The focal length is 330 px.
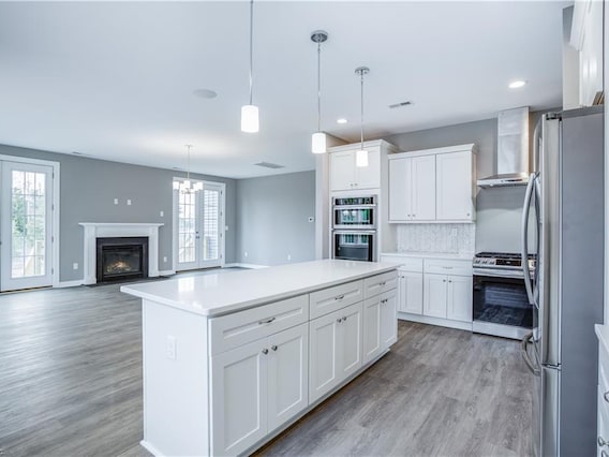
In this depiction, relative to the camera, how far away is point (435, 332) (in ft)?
13.2

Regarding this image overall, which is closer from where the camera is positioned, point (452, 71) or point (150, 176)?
point (452, 71)

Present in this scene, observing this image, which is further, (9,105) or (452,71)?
(9,105)

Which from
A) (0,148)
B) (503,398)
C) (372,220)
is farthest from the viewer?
(0,148)

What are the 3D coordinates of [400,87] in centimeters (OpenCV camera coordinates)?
(100, -147, 342)

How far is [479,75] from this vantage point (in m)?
3.15

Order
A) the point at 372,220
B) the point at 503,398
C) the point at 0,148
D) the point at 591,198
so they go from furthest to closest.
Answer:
the point at 0,148
the point at 372,220
the point at 503,398
the point at 591,198

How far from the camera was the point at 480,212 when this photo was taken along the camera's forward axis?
4398 mm

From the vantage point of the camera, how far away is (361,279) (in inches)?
106

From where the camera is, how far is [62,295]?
593 centimetres

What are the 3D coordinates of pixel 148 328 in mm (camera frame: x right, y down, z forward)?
(-860, 554, 1839)

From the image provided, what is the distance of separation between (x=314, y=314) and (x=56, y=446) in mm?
1658

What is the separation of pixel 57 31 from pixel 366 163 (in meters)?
2.72

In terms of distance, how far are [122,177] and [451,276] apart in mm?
7185

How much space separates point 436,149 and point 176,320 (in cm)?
394

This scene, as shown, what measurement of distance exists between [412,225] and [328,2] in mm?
3479

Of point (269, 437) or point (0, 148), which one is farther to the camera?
point (0, 148)

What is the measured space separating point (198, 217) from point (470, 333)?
294 inches

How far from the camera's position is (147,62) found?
296 cm

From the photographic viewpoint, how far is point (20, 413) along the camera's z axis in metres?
2.25

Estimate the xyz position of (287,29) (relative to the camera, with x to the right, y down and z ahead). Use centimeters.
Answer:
(-12, -146, 242)

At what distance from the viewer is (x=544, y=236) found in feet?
5.13

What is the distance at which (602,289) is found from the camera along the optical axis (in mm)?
1436
